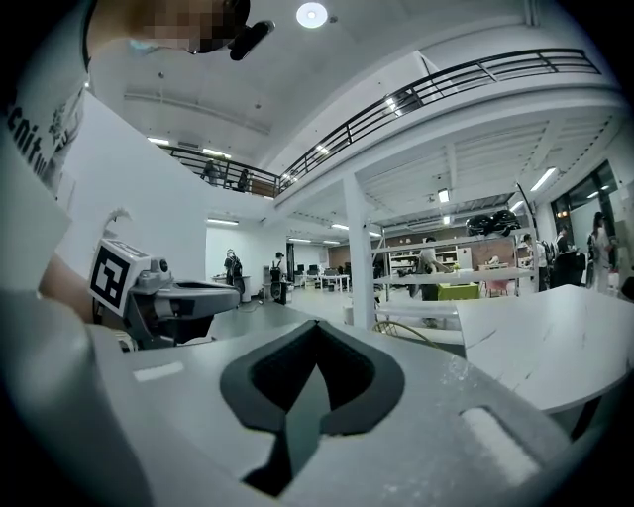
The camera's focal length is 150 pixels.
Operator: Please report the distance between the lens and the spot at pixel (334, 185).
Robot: 2384mm.
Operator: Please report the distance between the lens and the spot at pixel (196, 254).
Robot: 1427mm.
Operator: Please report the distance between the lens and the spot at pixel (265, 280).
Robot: 4666mm.
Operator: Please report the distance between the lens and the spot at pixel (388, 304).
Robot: 2044mm.
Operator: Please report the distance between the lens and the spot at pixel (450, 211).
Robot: 1536mm.
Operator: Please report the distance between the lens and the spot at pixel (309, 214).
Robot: 4433mm.
